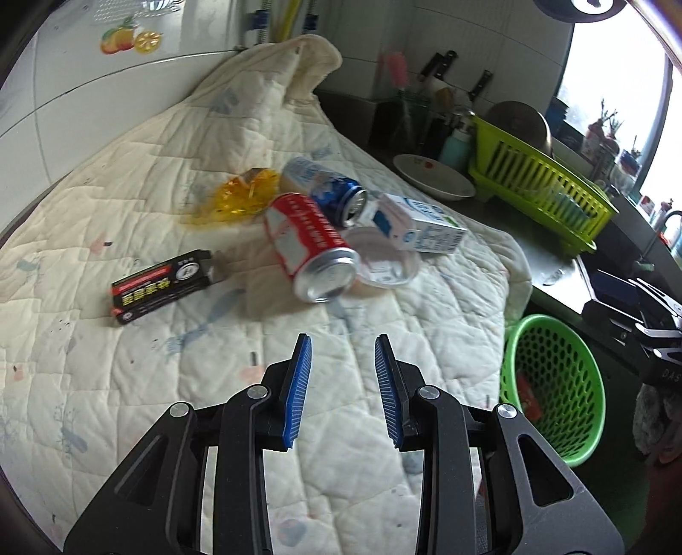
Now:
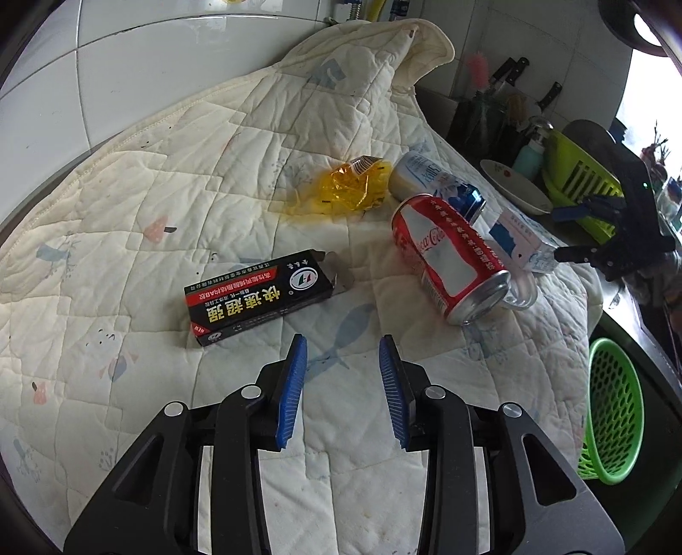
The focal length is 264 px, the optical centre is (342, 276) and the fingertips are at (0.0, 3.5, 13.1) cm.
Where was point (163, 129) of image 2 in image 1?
[98, 167]
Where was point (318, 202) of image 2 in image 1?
[217, 212]
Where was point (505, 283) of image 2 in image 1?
[346, 260]
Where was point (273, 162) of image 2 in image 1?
[183, 183]
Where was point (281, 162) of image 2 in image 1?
[189, 182]
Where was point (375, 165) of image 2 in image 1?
[263, 174]
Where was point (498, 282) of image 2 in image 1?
[330, 259]
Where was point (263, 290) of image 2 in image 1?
[159, 281]
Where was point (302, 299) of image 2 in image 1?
[184, 286]
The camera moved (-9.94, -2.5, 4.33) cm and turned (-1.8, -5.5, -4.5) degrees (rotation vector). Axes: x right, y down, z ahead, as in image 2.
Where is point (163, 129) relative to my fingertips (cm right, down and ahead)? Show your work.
In image 1: (98, 167)
Lens distortion: too large to triangulate
Depth by eye: about 17.1 cm
Right of the camera: about -16.4 cm
Down from the camera: about -13.4 cm
Offset = (right, down, depth) - fingertips = (-16.4, -13.4, 17.1) - (0.0, 3.5, 13.1) = (-16.4, -16.9, 4.0) cm
Would the fingertips close on that exact spot? no
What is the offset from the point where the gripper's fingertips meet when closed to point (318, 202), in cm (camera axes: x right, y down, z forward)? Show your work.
In image 1: (217, 212)
Lens distortion: too large to triangulate
Depth by eye: about 27.2 cm
Right of the camera: about -2.6 cm
Down from the camera: about -7.8 cm
Offset = (right, down, depth) - fingertips = (-2.6, -7.8, 27.2) - (0.0, 3.5, 13.1) = (-2.6, -11.3, 14.1) cm
Would the fingertips close on that exact spot? no
